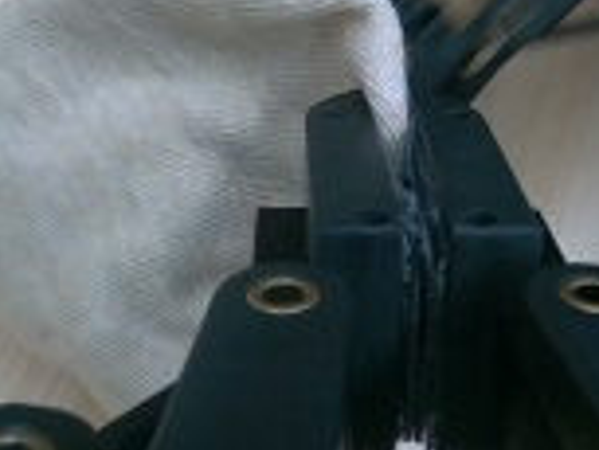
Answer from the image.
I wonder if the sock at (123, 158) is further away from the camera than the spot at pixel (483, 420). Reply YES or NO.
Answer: YES
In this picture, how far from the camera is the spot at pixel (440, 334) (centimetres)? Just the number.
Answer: 8.6
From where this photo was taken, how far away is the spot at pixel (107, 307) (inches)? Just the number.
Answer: 5.0
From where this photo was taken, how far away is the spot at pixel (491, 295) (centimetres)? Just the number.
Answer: 8.5
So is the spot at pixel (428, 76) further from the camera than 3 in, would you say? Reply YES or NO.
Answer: YES
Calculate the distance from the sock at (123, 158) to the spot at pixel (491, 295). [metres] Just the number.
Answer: 0.062
